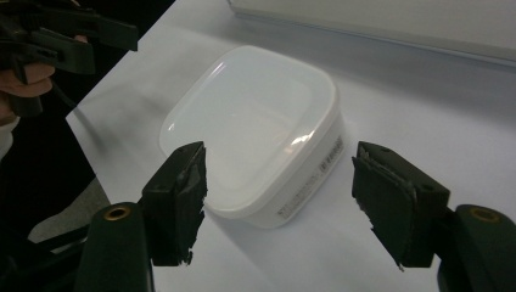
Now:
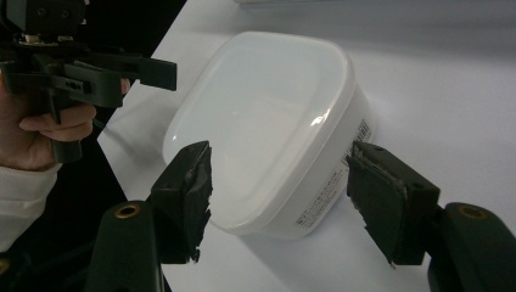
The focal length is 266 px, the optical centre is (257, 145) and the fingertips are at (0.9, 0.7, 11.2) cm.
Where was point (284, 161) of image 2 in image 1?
[275, 162]
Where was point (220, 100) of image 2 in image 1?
[219, 102]
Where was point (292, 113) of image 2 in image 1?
[285, 124]
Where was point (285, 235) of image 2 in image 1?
[264, 223]
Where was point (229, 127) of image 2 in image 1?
[225, 126]
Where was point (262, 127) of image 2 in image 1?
[257, 132]
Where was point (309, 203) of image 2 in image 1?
[289, 199]
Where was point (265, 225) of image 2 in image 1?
[250, 214]
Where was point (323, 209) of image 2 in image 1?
[298, 205]
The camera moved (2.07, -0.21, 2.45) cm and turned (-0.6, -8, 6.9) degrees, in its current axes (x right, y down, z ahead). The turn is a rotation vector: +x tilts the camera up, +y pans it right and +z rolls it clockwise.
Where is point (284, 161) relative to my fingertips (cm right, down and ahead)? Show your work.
In image 1: (275, 162)
Lens distortion: small
Corrected for the turn = (275, 162) rotated by (0.6, 8, -6.9) degrees = (315, 155)
Shift in x = 315 - 284 = 31 px
Pixels from centre = 315 - 257 = 58 px
Depth = (focal length · move right - pixels from centre · move ahead) / shift = (266 · 2.07 - 58 · 2.45) / 31 = (550.62 - 142.1) / 31 = 408.52 / 31 = 13.2 cm
Right of the camera = (x - centre x) · depth / focal length = (284 - 257) · 13.2 / 266 = 1.3 cm
Down from the camera = (y - centre y) · depth / focal length = (161 - 145) · 13.2 / 266 = 0.8 cm
From the fingertips = (right, down, depth) - fingertips = (1.3, 0.8, 13.2) - (0.9, 0.7, 11.2) = (0.4, 0.1, 2.0) cm
Between the fingers? no
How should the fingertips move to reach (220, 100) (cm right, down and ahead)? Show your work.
In image 1: (219, 102)
Lens distortion: small
Corrected for the turn = (219, 102) rotated by (0.6, 8, -6.9) degrees = (251, 102)
Shift in x = 251 - 220 = 31 px
Pixels from centre = 251 - 257 = -6 px
Depth = (focal length · move right - pixels from centre · move ahead) / shift = (266 · 2.07 - (-6) · 2.45) / 31 = (550.62 - (-14.7)) / 31 = 565.32 / 31 = 18.2 cm
Right of the camera = (x - centre x) · depth / focal length = (220 - 257) · 18.2 / 266 = -2.5 cm
Down from the camera = (y - centre y) · depth / focal length = (100 - 145) · 18.2 / 266 = -3.1 cm
From the fingertips = (right, down, depth) - fingertips = (-2.5, -3.1, 18.2) - (0.9, 0.7, 11.2) = (-3.4, -3.8, 7.0) cm
Between the fingers? no
